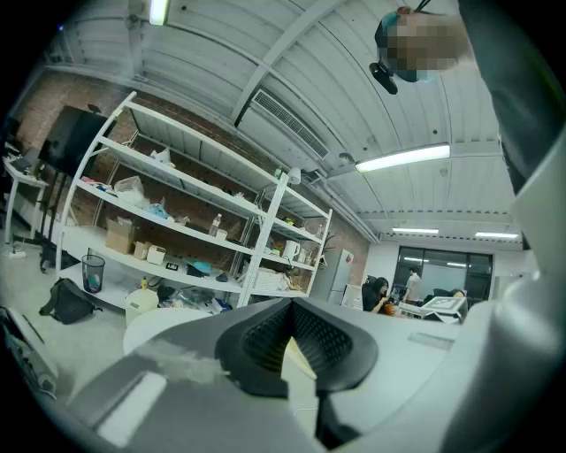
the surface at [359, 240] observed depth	4.2 m
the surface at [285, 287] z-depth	1.6 m
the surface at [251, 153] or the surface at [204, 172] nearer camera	the surface at [204, 172]
